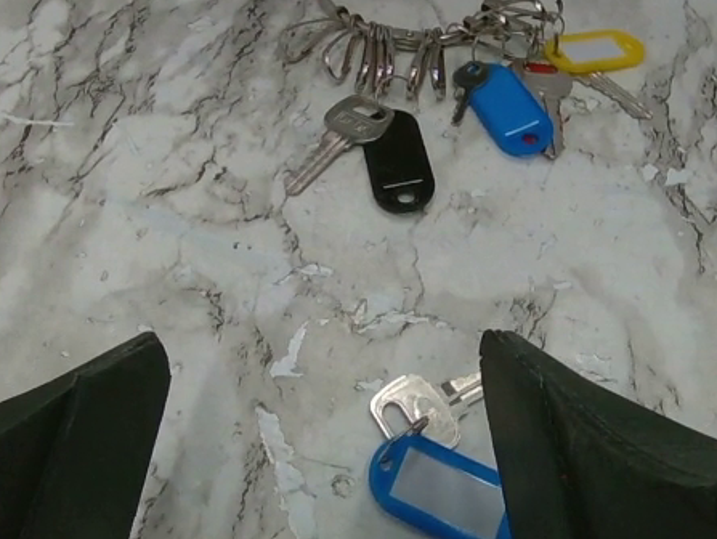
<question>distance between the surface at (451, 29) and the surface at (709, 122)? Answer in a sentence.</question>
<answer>The actual distance between the surface at (451, 29) and the surface at (709, 122) is close to 4.4 inches.</answer>
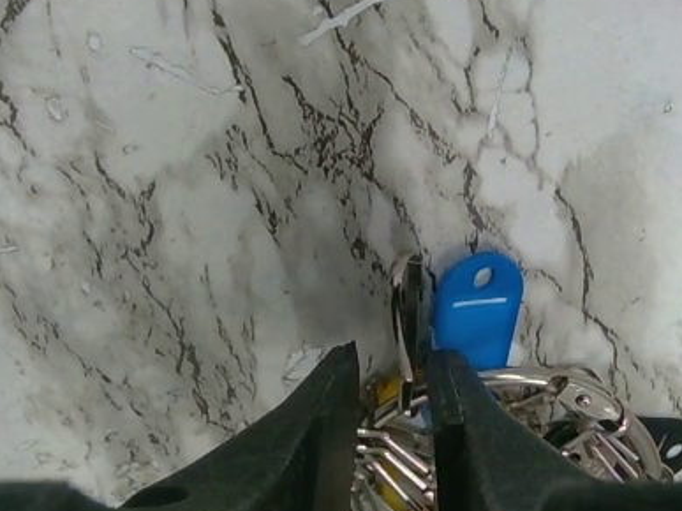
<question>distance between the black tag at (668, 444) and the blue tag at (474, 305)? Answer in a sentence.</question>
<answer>The actual distance between the black tag at (668, 444) and the blue tag at (474, 305) is close to 3.1 inches.</answer>
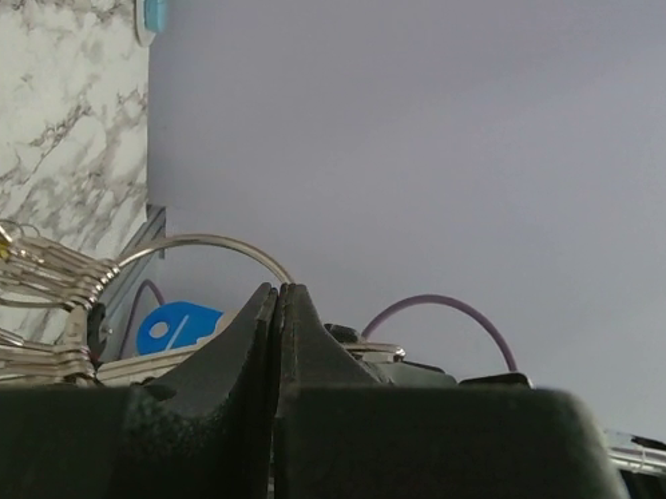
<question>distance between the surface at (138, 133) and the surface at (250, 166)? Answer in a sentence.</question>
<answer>The actual distance between the surface at (138, 133) and the surface at (250, 166) is close to 6.0 inches.</answer>
